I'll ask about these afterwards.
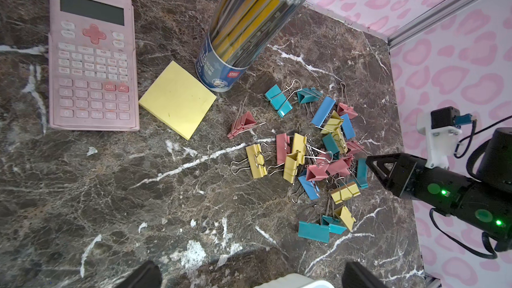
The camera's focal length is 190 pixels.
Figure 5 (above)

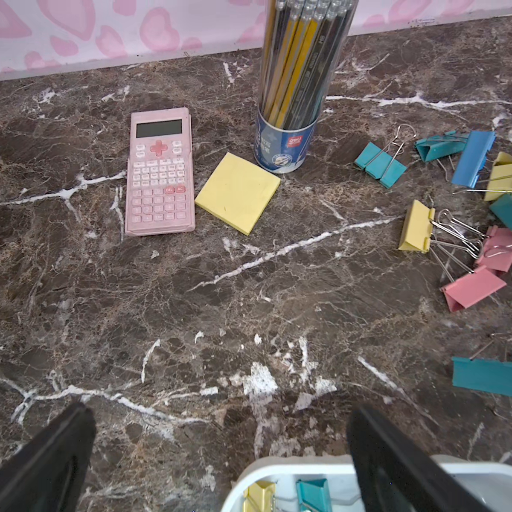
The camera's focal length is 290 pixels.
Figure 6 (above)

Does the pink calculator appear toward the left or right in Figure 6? Left.
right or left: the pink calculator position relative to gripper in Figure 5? Left.
